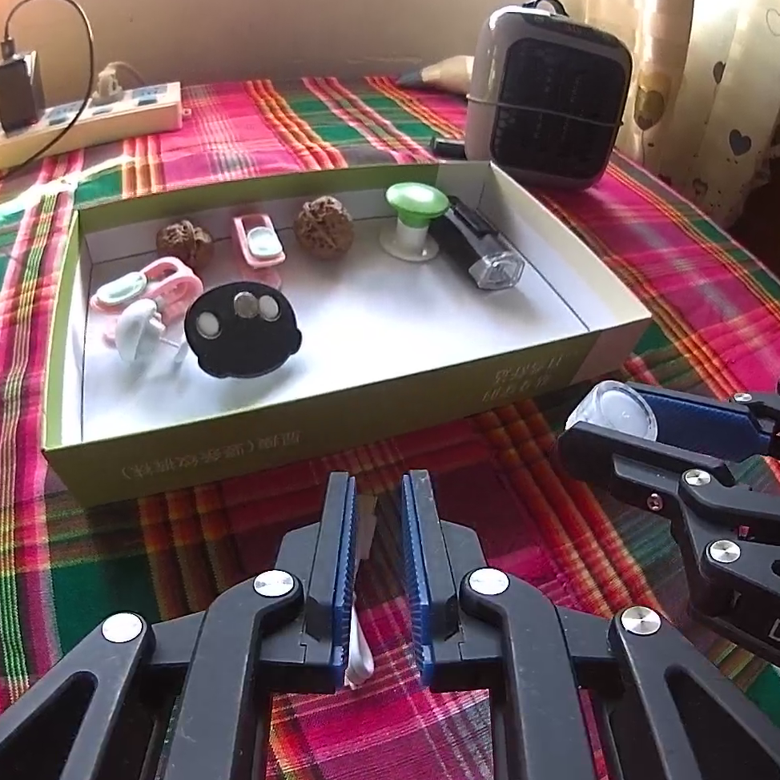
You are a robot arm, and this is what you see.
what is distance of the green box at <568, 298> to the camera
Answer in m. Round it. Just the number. 0.25
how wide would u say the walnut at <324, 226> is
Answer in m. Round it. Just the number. 0.03
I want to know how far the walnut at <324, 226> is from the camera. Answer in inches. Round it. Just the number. 9
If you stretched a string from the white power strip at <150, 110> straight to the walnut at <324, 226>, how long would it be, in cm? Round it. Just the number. 24
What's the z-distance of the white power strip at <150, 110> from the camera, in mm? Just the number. 341
